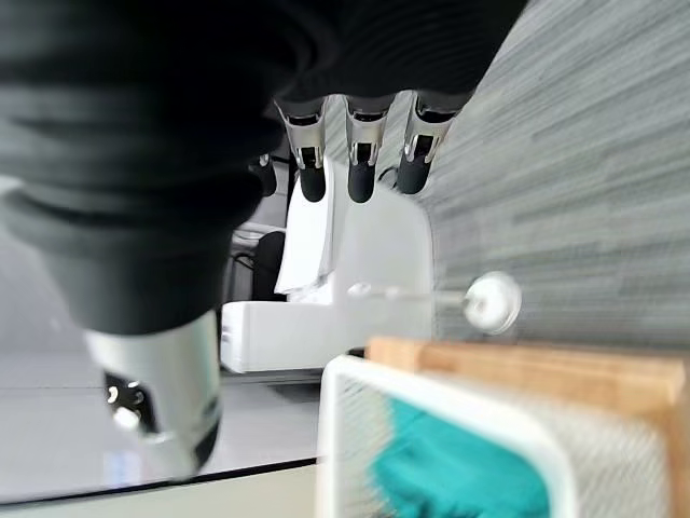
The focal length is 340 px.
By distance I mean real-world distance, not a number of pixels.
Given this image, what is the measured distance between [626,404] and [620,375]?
2.3 cm

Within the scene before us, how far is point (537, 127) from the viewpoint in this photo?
0.86m

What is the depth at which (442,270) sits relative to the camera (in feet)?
3.37

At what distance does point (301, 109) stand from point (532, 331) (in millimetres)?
889

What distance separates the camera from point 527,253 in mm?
852

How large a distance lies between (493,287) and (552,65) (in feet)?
1.86

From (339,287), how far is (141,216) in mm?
846

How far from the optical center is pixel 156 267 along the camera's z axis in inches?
2.79

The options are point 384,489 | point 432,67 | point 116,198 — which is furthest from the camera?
point 384,489

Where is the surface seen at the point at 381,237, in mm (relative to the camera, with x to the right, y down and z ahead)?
(150, -105, 969)

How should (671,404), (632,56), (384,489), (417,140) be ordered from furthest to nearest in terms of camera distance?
(632,56), (384,489), (671,404), (417,140)

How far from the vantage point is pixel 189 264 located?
75mm

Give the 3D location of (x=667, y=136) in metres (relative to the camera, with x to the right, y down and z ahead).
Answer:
(0.630, -0.256, 0.623)

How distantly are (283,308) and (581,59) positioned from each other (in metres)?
0.91

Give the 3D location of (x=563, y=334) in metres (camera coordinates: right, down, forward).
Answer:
(0.522, 0.132, 0.759)

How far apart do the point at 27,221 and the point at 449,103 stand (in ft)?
0.36

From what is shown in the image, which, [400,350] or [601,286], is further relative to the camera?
[601,286]

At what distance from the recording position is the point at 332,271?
903mm

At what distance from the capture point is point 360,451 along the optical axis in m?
0.41

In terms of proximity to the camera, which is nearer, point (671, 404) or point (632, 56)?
point (671, 404)

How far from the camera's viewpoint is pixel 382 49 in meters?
0.07

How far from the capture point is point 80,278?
6.7 centimetres

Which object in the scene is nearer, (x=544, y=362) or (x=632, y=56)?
(x=544, y=362)
